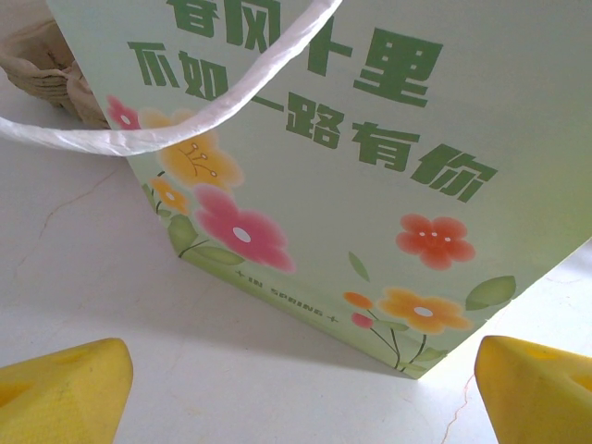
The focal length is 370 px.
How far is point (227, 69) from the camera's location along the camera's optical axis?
0.369ft

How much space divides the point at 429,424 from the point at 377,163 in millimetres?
200

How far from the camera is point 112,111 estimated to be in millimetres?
164

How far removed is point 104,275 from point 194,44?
0.780 feet

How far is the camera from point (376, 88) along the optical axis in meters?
0.095

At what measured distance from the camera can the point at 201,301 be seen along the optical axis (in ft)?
0.917

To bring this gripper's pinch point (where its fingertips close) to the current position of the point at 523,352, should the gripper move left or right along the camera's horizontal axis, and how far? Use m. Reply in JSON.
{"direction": "right", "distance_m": 0.048}

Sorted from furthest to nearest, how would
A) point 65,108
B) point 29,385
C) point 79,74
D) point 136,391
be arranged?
point 65,108, point 79,74, point 136,391, point 29,385

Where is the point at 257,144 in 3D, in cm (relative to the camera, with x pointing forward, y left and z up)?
(13.5, 1.4, 2.8)

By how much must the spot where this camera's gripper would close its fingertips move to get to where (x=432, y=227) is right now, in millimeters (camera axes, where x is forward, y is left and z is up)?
(33, -46, 33)

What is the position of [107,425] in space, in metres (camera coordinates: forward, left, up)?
(0.084, 0.044, -0.048)

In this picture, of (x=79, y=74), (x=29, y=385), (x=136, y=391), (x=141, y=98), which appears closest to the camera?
(x=29, y=385)

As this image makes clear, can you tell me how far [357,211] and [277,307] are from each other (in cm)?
15.7

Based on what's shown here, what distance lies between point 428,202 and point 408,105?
3.6 cm

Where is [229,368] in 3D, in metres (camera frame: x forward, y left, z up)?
(0.250, 0.046, -0.102)

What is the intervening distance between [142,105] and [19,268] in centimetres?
23.1

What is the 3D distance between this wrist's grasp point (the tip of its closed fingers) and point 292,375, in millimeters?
171

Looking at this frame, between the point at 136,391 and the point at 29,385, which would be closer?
the point at 29,385

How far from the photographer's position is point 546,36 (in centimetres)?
7.0

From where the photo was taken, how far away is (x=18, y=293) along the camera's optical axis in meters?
0.279

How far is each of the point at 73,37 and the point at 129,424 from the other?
220 millimetres

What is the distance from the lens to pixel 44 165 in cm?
36.1

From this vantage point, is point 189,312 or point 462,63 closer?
point 462,63

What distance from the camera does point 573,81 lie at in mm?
74

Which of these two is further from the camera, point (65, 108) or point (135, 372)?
point (65, 108)

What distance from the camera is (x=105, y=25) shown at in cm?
12.2

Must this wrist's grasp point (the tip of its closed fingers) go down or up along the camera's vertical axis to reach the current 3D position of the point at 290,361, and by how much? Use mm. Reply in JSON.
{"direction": "down", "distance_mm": 63}
